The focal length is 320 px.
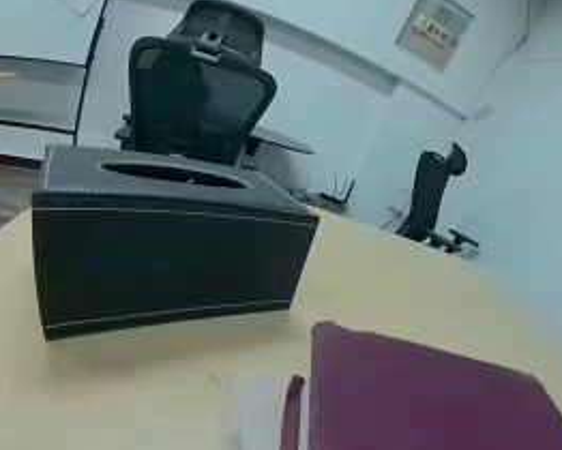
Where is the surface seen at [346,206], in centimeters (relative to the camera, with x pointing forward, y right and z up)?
(277.0, 53.3, 16.4)

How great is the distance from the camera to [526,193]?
1676 millimetres

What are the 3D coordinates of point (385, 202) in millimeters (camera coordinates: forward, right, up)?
(2767, 869, 221)

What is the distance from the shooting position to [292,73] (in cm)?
245.3

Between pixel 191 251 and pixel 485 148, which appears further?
pixel 485 148

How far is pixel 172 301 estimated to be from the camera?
0.247 metres

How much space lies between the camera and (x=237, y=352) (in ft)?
0.782

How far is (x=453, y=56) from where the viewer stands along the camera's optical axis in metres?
2.318

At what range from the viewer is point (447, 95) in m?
2.425

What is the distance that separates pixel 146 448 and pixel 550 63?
284.3cm

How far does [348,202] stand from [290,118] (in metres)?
0.801

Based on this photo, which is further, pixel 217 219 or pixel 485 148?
pixel 485 148

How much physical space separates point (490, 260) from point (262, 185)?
2013mm

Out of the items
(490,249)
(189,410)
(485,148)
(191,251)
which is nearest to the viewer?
(189,410)

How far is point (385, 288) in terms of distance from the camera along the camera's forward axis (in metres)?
0.428

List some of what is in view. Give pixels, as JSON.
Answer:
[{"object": "thin maroon strip", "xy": [290, 421]}]

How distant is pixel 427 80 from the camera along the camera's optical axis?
7.851 ft

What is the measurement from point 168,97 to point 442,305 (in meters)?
1.123
